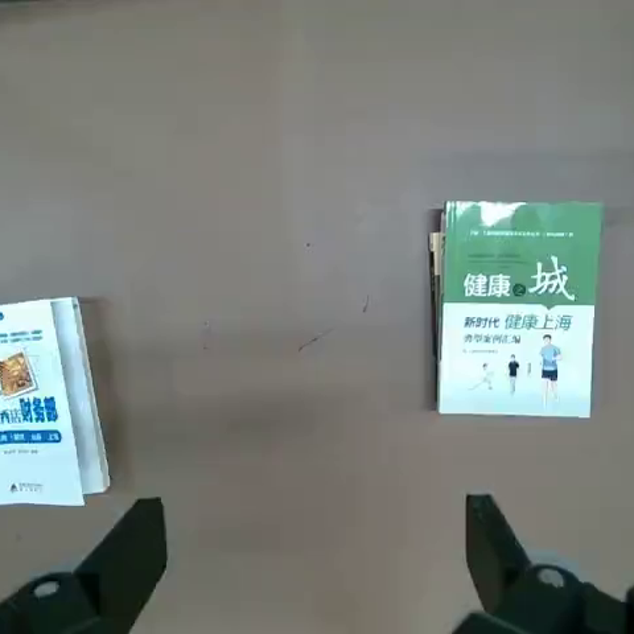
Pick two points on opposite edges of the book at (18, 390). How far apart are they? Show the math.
Physical span ~ 23.6 cm
Endpoints: (3, 305), (38, 504)
Span in the image = sqrt((38 - 3)**2 + (504 - 305)**2) = 202 px
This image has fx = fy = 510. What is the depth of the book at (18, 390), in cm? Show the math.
Depth = focal length * physical span / span in the image = 510 * 23.6 / 202 = 59.6 cm
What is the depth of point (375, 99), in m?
0.59
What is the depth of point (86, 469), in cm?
61.5
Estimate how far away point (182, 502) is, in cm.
63.8
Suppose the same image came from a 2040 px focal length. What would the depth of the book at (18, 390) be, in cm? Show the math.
Depth = focal length * physical span / span in the image = 2040 * 23.6 / 202 = 238.3 cm
